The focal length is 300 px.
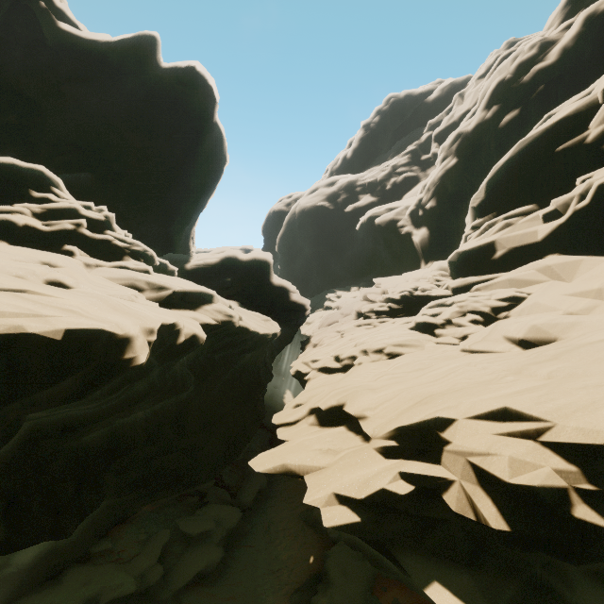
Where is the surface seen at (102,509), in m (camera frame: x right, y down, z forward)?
(-9.21, 9.55, 13.93)

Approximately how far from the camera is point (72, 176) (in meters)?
25.8

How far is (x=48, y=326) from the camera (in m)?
4.28

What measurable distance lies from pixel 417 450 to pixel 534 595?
1863mm

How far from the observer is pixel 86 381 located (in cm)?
502

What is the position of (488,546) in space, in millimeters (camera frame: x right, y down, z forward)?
(2334, 3066, 3781)

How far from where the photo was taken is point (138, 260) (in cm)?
1255

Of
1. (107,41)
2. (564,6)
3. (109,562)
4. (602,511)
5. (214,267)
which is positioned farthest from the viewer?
(564,6)

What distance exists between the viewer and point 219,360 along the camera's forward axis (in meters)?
14.4

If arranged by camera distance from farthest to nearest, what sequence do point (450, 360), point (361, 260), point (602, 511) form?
point (361, 260) > point (450, 360) > point (602, 511)

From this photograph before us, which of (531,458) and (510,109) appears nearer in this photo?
(531,458)

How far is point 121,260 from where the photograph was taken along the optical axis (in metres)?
11.8

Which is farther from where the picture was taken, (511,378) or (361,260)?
(361,260)

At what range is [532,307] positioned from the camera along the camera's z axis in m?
11.1

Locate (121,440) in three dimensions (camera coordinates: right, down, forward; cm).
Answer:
(-617, 472, 1031)

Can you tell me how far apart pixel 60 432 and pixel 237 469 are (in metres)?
17.0

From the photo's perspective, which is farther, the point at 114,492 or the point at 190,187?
the point at 190,187

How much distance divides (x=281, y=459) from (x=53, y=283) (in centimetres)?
594

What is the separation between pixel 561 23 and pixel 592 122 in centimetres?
2977

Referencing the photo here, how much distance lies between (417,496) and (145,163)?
3715cm

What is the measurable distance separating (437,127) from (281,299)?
173 ft

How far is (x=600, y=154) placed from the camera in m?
13.2

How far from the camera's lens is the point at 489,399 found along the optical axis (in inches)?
181
